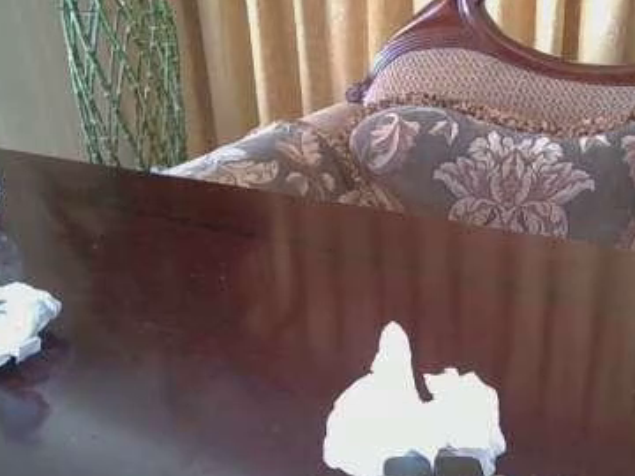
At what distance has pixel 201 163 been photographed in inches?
57.01

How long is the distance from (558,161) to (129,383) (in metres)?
1.16

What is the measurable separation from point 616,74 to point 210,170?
862mm

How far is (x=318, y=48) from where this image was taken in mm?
2465

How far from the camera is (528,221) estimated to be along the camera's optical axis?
1.32 m

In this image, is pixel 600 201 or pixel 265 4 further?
pixel 265 4

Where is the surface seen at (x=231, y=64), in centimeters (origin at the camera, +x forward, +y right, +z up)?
(268.0, -30.5, 63.6)

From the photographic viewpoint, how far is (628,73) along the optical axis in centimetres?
142.3

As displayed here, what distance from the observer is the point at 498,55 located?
1.56 metres

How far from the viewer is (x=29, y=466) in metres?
0.27

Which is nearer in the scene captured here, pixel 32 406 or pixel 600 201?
pixel 32 406

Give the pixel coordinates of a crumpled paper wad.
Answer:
[413, 413]

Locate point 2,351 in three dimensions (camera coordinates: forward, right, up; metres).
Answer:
(0.327, -0.142, -0.053)

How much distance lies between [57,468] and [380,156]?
1.26m

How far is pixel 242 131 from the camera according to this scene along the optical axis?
2756 millimetres

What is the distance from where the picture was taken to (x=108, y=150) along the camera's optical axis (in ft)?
7.12

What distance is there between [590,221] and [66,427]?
3.840 ft

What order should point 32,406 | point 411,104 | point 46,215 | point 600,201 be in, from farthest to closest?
1. point 411,104
2. point 600,201
3. point 46,215
4. point 32,406
